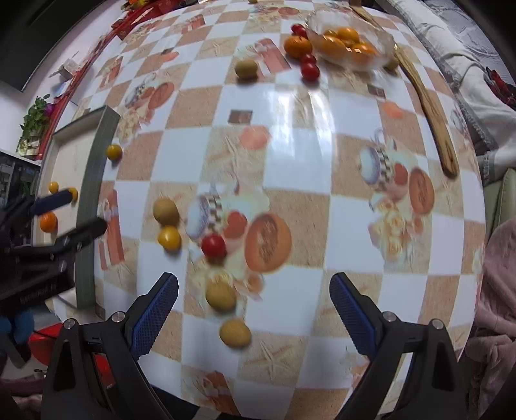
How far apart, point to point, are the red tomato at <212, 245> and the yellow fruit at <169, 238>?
about 4.4 cm
